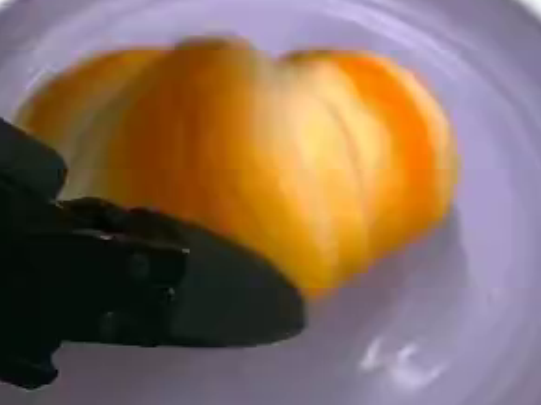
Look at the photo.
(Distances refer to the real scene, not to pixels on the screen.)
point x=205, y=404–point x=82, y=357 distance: 33 mm
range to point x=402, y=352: 189 mm
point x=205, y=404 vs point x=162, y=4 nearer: point x=205, y=404
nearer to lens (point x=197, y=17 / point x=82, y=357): point x=82, y=357
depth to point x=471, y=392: 180 mm
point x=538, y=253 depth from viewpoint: 200 mm
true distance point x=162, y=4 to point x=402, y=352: 140 mm
